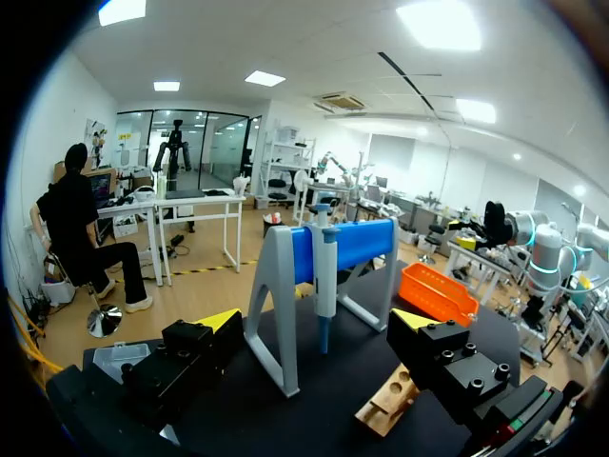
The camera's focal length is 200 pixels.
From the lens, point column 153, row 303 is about 119 centimeters away.
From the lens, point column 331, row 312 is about 25 centimeters away.
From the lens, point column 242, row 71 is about 241 centimeters away.
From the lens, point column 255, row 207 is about 409 centimeters away.
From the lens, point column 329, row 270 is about 24 centimeters away.
